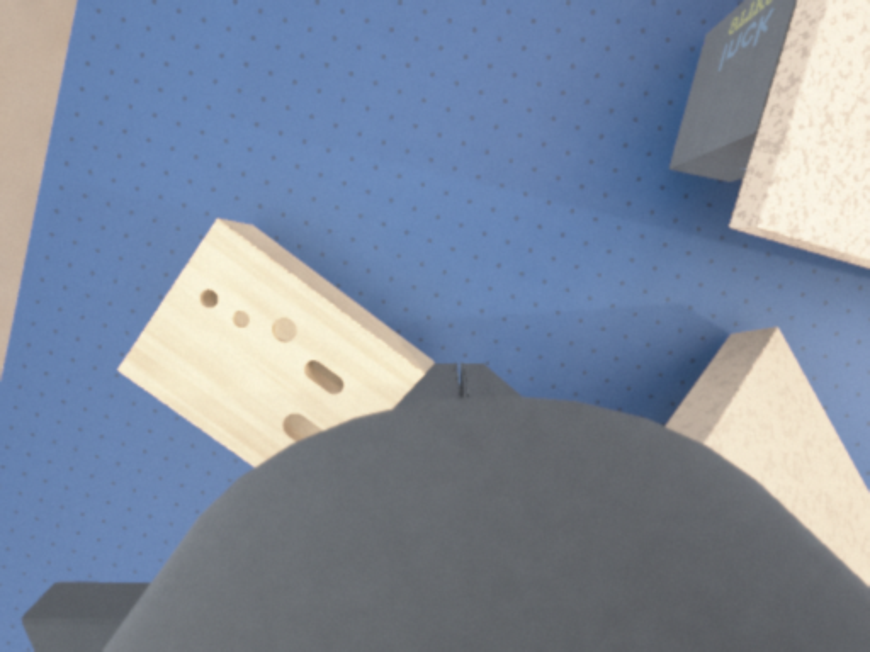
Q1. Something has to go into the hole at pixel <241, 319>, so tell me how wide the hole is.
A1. ~0.8 centimetres.

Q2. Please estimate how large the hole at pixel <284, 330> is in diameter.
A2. ~1.2 centimetres.

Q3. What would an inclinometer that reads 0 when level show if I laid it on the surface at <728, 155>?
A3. ~90 deg.

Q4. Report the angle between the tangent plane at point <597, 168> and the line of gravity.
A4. ~90 deg.

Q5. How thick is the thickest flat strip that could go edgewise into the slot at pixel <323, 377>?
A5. ~1.0 centimetres.

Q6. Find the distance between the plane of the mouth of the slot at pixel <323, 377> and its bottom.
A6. ~1.4 centimetres.

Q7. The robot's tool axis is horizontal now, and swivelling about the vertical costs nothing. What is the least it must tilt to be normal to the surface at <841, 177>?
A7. ~73 deg.

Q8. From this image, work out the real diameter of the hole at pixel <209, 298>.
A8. ~0.9 centimetres.

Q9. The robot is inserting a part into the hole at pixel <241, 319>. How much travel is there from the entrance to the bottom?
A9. ~0.4 centimetres.

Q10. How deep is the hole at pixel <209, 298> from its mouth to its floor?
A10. ~1.1 centimetres.

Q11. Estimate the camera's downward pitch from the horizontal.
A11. ~81 deg.

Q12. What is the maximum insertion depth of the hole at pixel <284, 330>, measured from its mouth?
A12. ~0.4 centimetres.

